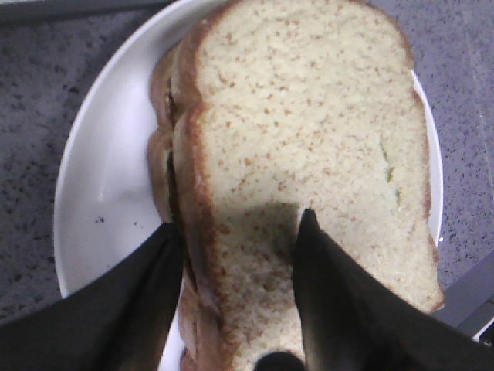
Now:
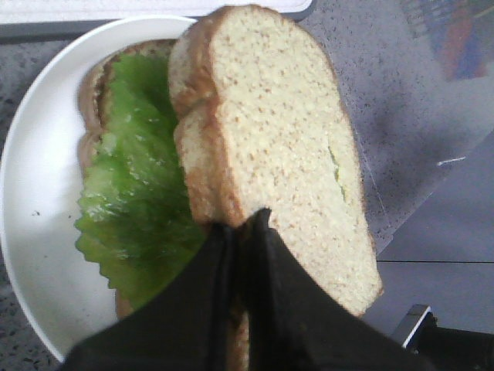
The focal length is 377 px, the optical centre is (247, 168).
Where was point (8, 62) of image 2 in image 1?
[74, 41]
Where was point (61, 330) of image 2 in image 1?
hidden
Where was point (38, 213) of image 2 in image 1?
[102, 220]
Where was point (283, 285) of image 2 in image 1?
on the gripper
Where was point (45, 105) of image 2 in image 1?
[111, 100]
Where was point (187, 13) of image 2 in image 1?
out of view
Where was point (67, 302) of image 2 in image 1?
hidden
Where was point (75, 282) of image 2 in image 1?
hidden
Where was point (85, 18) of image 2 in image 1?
out of view
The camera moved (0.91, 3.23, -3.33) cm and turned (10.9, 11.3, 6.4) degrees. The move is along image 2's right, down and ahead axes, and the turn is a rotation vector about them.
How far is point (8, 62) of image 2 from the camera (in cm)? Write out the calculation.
Same point in image 1: (74, 41)
Lens distortion: small
Corrected for the turn = (74, 41) rotated by (-10.9, -11.3, -6.4) degrees = (-27, 132)
Parallax in y = 132 − 62 = 70 px
Pixels from centre = 132 − 168 = -36 px
Depth = (focal length × move down − pixels from centre × move ahead) ÷ parallax = (377 × 3.23 − (-36) × (-3.33)) ÷ 70 = (1217.71 − 119.88) ÷ 70 = 1097.83 ÷ 70 = 15.7 cm
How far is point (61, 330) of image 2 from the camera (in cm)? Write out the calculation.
Same point in image 1: hidden, so can't triangulate
Estimated depth ≈ 14.0 cm
